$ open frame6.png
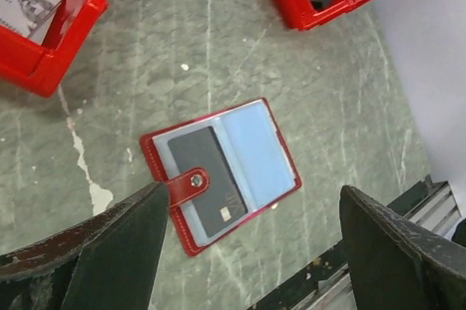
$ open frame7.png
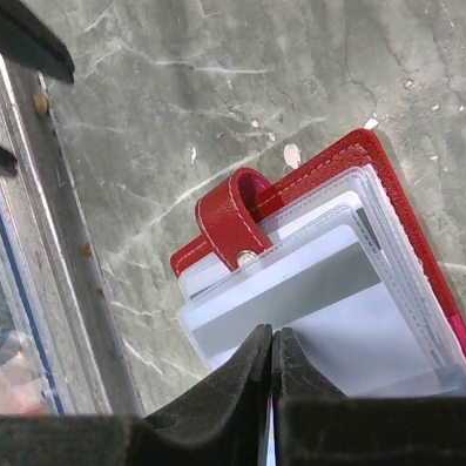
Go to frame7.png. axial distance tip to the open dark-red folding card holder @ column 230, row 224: 2.4 centimetres
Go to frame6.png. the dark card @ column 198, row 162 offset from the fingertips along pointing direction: 11.6 centimetres
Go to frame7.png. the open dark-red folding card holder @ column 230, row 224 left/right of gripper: Left
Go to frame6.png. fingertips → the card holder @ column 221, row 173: 19.7 centimetres
